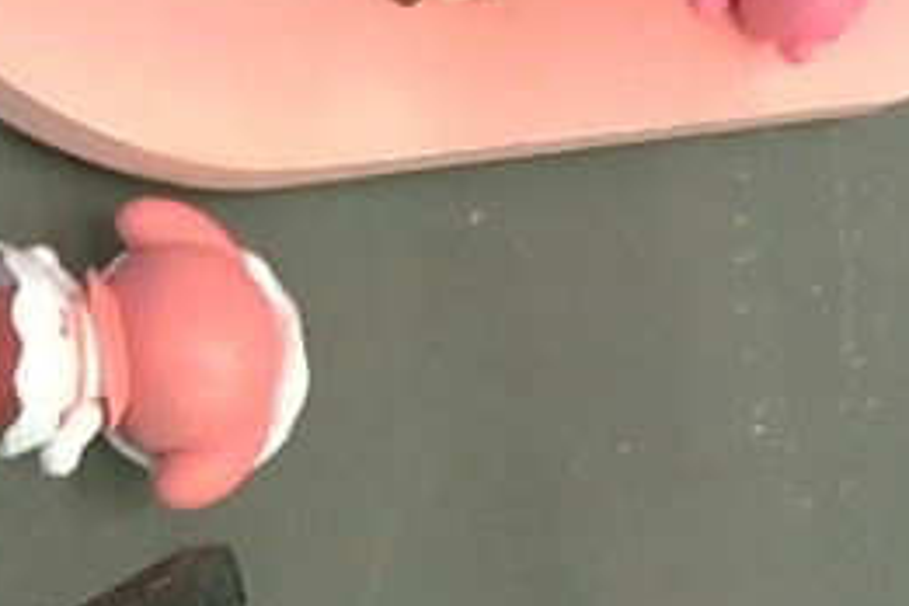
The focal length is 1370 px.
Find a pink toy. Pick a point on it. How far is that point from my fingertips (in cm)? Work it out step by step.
Where the fingertips would meet: at (587, 575), depth: about 14.9 cm
Pink toy: at (168, 353), depth: about 24.9 cm
Ahead = object depth - fingertip depth = 24.9 - 14.9 = 10.0 cm
Right of the fingertips: about -7.6 cm
Down from the fingertips: about -2.8 cm
Straight-line distance = sqrt(ahead^2 + right^2 + down^2) = sqrt(10.0^2 + (-7.6)^2 + (-2.8)^2) = 12.9 cm
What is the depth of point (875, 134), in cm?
46.8
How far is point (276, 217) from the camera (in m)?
0.306
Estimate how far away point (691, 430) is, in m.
0.384
